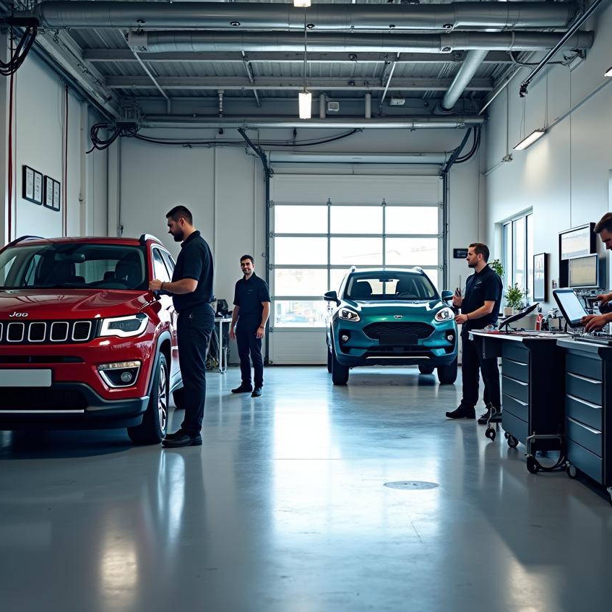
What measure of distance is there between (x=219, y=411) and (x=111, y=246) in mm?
2320

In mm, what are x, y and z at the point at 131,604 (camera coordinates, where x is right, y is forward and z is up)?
(-604, 2579, -1030)

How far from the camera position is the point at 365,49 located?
32.7 feet

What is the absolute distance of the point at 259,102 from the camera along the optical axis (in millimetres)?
15401

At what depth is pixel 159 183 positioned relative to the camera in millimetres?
15531

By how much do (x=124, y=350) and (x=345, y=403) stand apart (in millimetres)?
3802

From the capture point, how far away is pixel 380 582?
111 inches

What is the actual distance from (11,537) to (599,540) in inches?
103

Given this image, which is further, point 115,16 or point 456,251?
point 456,251

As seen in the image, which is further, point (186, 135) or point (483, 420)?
point (186, 135)

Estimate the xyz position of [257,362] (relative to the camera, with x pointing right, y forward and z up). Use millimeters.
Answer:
(-600, 9235, -699)

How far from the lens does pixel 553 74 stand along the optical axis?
11.1 meters

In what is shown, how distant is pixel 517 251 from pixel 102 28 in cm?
823

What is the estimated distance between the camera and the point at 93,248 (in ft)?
20.3

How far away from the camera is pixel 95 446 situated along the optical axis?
5.55 metres

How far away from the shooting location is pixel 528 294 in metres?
12.7

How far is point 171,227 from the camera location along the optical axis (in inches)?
227

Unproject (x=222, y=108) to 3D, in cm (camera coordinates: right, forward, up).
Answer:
(-171, 1517, 405)

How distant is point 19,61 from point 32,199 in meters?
2.01

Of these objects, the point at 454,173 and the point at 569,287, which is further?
the point at 454,173

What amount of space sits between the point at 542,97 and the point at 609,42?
266 cm

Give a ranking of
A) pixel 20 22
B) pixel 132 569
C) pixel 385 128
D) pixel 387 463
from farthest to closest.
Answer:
pixel 385 128, pixel 20 22, pixel 387 463, pixel 132 569

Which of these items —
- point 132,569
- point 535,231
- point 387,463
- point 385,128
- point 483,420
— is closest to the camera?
point 132,569
